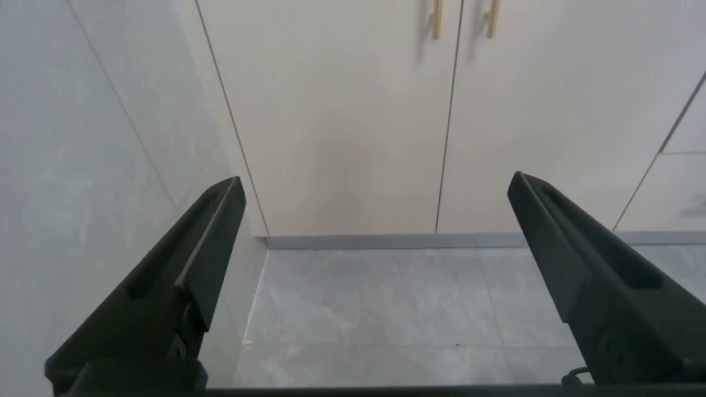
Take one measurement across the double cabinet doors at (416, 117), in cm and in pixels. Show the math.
Real span ≈ 77.1 cm
Edges: (234, 117), (675, 117)
Span in the image = 675 − 234 = 441 px
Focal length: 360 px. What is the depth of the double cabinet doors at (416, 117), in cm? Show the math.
Distance from the camera = focal length × real span / span in the image = 360 × 77.1 / 441 = 62.9 cm
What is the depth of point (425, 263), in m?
0.904
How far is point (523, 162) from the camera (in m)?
0.690
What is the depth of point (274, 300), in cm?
85.1
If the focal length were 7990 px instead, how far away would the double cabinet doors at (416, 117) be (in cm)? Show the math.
Distance from the camera = focal length × real span / span in the image = 7990 × 77.1 / 441 = 1396.9 cm
